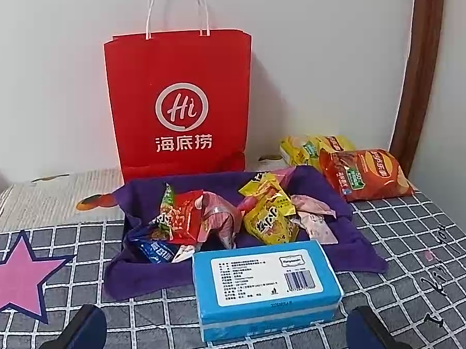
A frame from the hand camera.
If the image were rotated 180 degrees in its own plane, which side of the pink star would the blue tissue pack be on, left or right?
Left
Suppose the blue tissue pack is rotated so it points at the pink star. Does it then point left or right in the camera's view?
Left
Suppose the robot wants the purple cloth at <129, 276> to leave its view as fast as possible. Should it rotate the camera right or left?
Right
